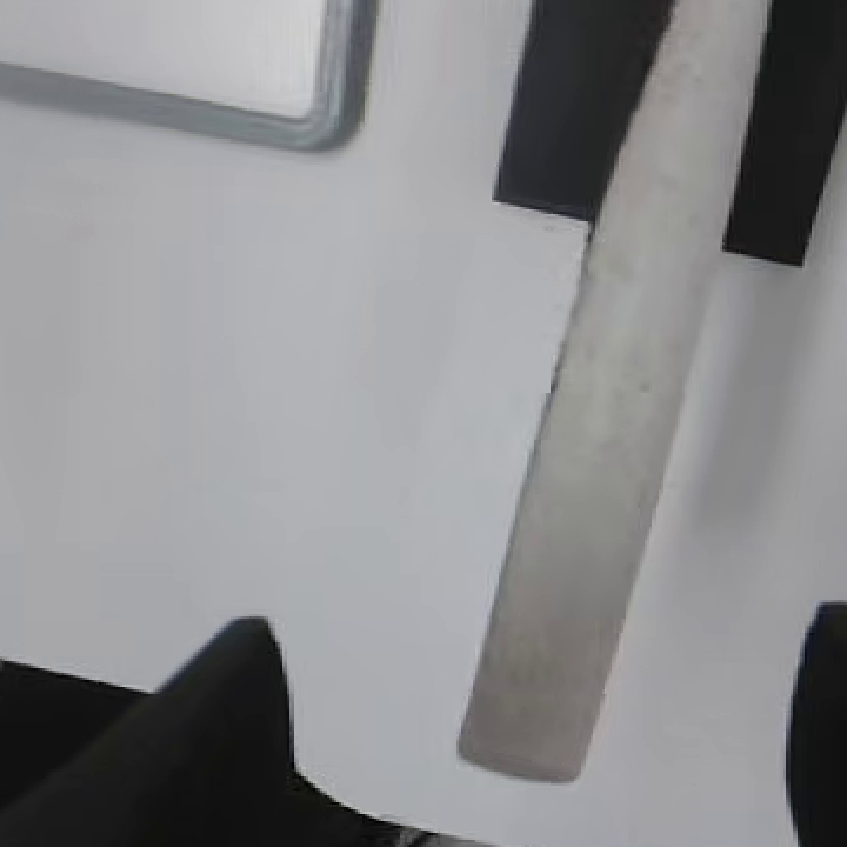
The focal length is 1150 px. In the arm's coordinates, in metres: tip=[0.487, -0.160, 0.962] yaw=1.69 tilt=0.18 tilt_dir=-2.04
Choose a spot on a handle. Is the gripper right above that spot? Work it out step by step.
Handle: pixel (622, 389)
Spot straight below the gripper: (579, 560)
Offset right in the picture ≈ 0.005 m
Offset up in the picture ≈ 0.024 m
Picture right, in the arm's axes = (cos(yaw), sin(yaw)) = (cos(1.69), sin(1.69)) = (-0.119, 0.993)
Picture up, in the arm's axes = (-sin(yaw), cos(yaw)) = (-0.993, -0.119)
Move = offset right × picture right + offset up × picture up = 0.005 × (-0.119, 0.993) + 0.024 × (-0.993, -0.119) = (-0.024, 0.002) m
Target = tip + move = (0.487, -0.160) + (-0.024, 0.002) = (0.463, -0.158) m
Length of the move = √((-0.024)² + 0.002²) = 0.024 m
Lined up (within 0.02 m)? 0.024 ≥ 0.02, so no
